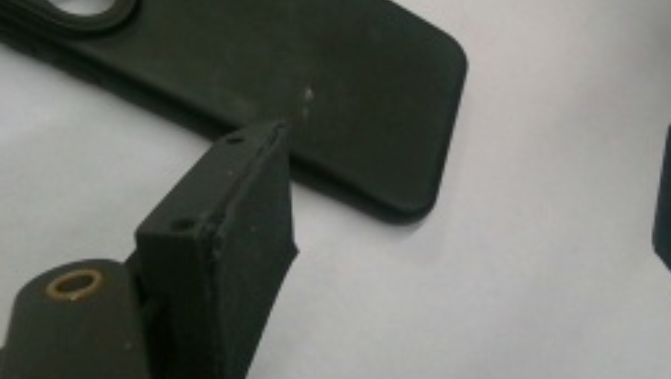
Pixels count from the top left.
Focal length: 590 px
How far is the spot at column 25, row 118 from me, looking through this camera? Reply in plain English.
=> Looking through the camera, the spot at column 25, row 118 is about 156 mm away.
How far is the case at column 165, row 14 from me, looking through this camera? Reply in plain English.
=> Looking through the camera, the case at column 165, row 14 is about 170 mm away.
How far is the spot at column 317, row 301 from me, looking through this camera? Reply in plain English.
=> Looking through the camera, the spot at column 317, row 301 is about 166 mm away.
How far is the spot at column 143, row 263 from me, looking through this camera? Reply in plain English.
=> Looking through the camera, the spot at column 143, row 263 is about 71 mm away.
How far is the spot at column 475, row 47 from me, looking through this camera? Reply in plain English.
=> Looking through the camera, the spot at column 475, row 47 is about 228 mm away.
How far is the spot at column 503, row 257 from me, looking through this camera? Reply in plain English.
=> Looking through the camera, the spot at column 503, row 257 is about 195 mm away.
